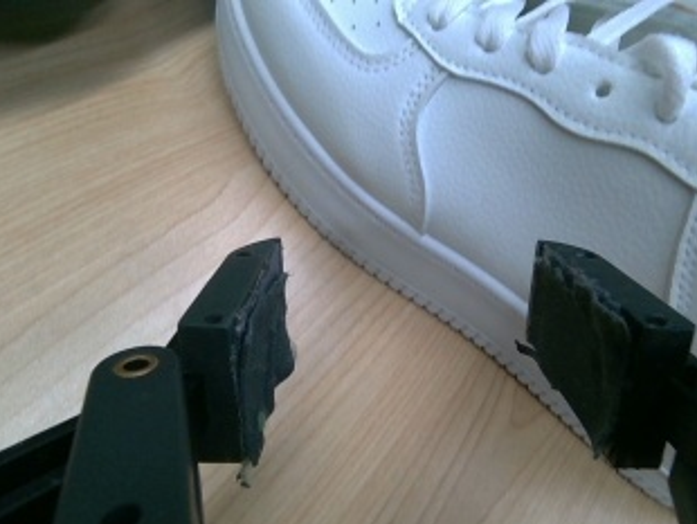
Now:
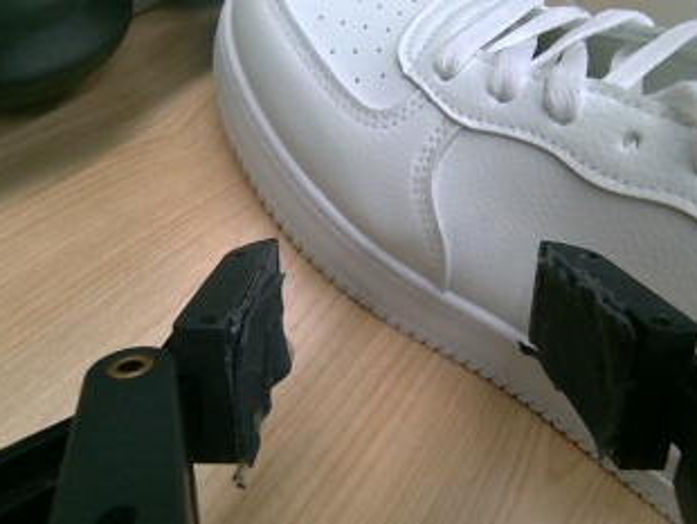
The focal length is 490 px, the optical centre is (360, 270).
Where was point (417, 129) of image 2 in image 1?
[406, 74]
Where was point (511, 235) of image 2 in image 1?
[488, 179]
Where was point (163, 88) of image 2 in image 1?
[164, 34]
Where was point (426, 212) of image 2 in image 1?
[410, 154]
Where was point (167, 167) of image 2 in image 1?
[163, 107]
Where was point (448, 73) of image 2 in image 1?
[439, 23]
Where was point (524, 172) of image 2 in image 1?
[504, 118]
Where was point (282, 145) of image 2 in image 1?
[277, 88]
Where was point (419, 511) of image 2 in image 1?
[384, 445]
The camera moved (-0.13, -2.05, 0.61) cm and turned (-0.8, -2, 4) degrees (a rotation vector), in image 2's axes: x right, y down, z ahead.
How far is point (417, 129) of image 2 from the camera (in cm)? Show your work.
In image 1: (406, 74)
Lens distortion: small
Corrected for the turn = (406, 74) rotated by (0.8, 2, -4) degrees = (409, 62)
Disparity in y = 62 − 129 = -67 px
Pixels from centre = 62 − 270 = -208 px
Depth = (focal length × move down − pixels from centre × move ahead) / disparity = (490 × (-2.05) − (-208) × 0.61) / (-67) = (-1004.5 − (-126.88)) / (-67) = -877.62 / (-67) = 13.1 cm
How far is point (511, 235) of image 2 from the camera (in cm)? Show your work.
In image 1: (488, 179)
Lens distortion: small
Corrected for the turn = (488, 179) rotated by (0.8, 2, -4) degrees = (500, 162)
Disparity in y = 162 − 235 = -73 px
Pixels from centre = 162 − 270 = -108 px
Depth = (focal length × move down − pixels from centre × move ahead) / disparity = (490 × (-2.05) − (-108) × 0.61) / (-73) = (-1004.5 − (-65.88)) / (-73) = -938.62 / (-73) = 12.9 cm
